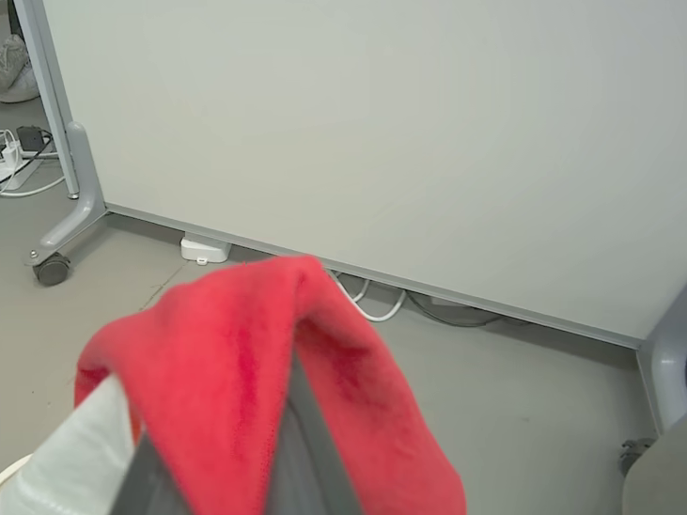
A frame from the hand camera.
Report the depth value at the spot at pixel [348, 167].
66.5 cm.
What's the distance to the spot at pixel [556, 120] from the camera position?
56.7 cm.
What's the z-distance of the spot at pixel [99, 88] from the camera?
69.2 cm.
